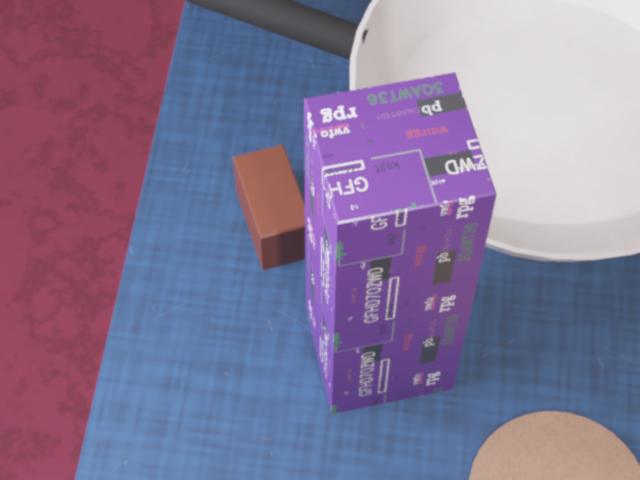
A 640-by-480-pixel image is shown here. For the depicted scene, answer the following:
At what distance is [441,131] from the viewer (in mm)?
555

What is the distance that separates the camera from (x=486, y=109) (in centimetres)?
79.9

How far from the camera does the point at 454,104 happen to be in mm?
562

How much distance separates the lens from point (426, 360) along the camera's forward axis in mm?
670

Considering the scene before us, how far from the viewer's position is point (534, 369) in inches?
28.25

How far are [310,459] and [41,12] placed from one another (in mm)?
1425

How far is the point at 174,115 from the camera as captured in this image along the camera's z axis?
80.1 cm

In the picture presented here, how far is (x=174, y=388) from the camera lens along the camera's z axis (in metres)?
0.711

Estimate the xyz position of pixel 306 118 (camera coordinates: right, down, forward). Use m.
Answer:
(-0.006, -0.052, 0.568)

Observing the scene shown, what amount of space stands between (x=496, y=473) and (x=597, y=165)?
20.3 centimetres

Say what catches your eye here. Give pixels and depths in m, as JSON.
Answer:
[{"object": "block", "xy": [271, 206], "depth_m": 0.724}]

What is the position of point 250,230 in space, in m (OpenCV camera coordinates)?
(-0.040, -0.005, 0.753)

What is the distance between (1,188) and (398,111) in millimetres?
1348

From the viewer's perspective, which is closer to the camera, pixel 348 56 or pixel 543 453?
pixel 543 453

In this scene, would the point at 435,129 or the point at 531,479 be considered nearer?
the point at 435,129

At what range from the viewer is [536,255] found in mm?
701

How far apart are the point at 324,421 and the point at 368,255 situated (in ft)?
0.552
